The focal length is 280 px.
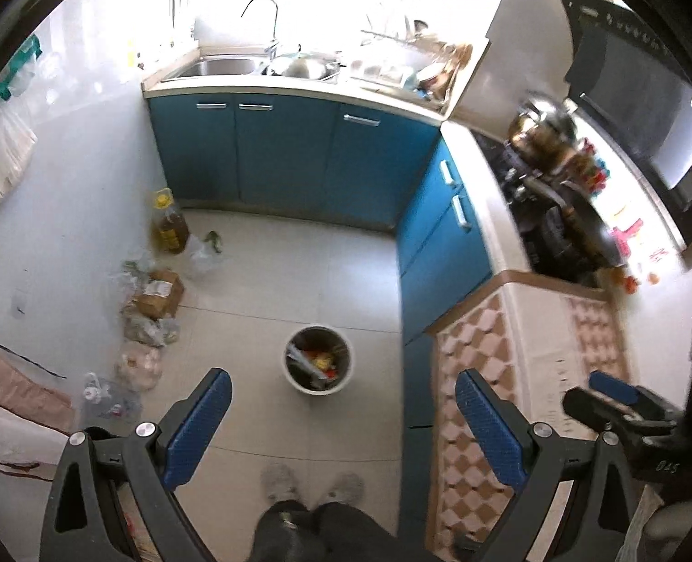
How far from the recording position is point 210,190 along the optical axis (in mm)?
1269

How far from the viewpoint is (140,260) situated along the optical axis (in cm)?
96.7

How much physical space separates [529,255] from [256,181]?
1162 millimetres

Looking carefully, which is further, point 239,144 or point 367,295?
point 367,295

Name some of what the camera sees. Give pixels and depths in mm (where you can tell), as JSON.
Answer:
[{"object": "cardboard box", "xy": [159, 292], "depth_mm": 999}, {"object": "oil bottle", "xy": [170, 224], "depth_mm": 1098}, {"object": "round white trash bin", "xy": [318, 365], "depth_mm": 957}, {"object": "clear bottle", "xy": [104, 397]}]

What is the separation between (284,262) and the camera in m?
1.34

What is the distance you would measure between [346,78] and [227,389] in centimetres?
119.1

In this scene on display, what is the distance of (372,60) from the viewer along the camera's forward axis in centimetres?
81.3

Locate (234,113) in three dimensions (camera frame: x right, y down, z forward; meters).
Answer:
(-0.436, -0.665, 0.898)

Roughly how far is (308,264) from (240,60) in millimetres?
1134

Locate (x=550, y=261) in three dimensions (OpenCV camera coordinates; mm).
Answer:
(573, -58, 631)

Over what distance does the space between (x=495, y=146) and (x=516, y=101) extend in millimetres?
261

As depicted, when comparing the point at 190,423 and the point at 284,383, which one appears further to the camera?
the point at 284,383

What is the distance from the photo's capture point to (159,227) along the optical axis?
109.9 cm

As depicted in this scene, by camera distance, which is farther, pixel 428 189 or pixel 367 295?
pixel 367 295

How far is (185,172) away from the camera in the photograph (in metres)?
1.14

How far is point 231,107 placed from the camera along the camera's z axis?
34.28 inches

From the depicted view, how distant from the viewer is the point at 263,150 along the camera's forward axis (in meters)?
1.07
